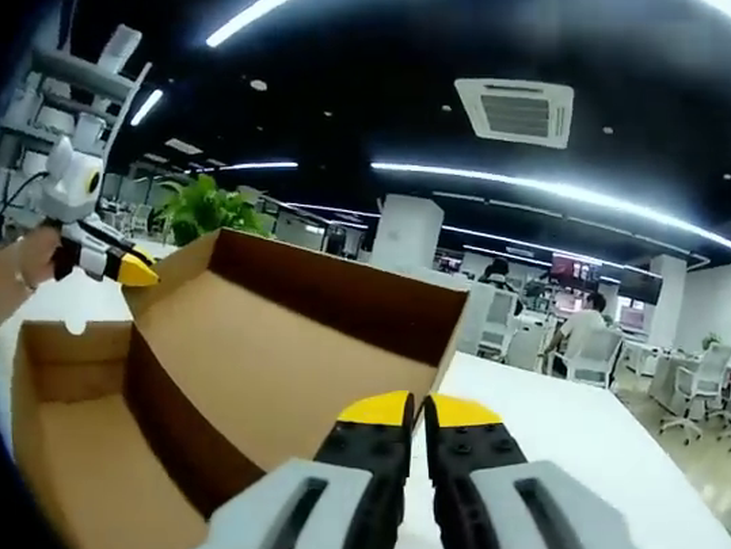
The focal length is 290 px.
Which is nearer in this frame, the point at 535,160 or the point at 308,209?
the point at 535,160

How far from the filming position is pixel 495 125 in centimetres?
216.9

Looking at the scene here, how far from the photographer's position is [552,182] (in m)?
2.90

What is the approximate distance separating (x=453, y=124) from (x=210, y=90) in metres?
3.16

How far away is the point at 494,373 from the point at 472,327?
1.116ft

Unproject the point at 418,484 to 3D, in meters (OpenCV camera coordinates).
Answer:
(0.045, 0.222, 0.235)

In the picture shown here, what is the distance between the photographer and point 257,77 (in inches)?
97.71

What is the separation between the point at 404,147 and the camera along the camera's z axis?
133.65 inches

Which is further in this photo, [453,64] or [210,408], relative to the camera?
[453,64]

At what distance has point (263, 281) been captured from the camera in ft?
0.95

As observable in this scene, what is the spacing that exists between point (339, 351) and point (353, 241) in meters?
4.92

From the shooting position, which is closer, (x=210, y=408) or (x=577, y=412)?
(x=210, y=408)

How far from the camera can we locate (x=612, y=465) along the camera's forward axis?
0.745 ft

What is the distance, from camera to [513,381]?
624 millimetres

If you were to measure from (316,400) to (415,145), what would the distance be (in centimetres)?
360.9

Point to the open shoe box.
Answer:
[88,450]

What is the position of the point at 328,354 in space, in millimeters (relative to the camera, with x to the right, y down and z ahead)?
(-28, 59, 206)

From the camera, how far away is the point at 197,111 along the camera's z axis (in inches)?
133.57
